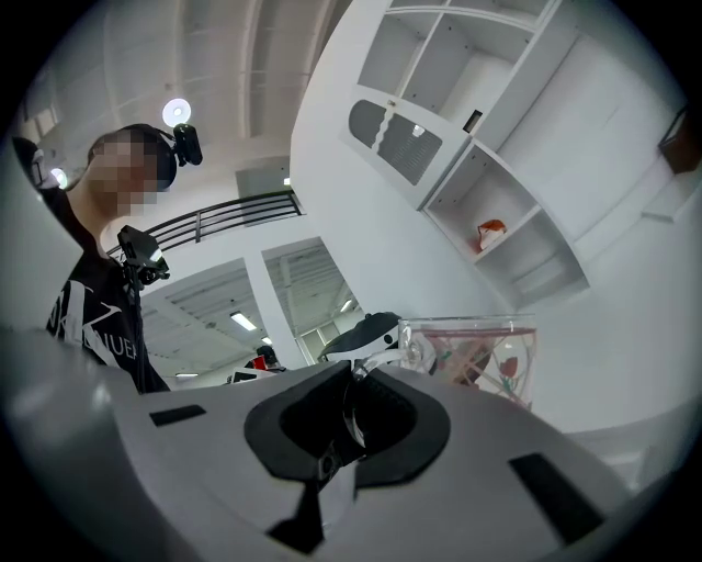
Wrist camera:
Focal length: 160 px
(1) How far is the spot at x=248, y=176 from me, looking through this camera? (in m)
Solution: 2.964 meters
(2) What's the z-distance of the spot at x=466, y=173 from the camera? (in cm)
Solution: 43.6 centimeters
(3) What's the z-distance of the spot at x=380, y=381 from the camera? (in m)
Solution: 0.079 meters
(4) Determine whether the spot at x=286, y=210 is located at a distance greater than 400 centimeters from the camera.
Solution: no
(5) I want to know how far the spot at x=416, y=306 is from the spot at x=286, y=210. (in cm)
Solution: 243.6 centimeters
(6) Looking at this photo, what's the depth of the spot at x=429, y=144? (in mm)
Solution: 413 millimeters
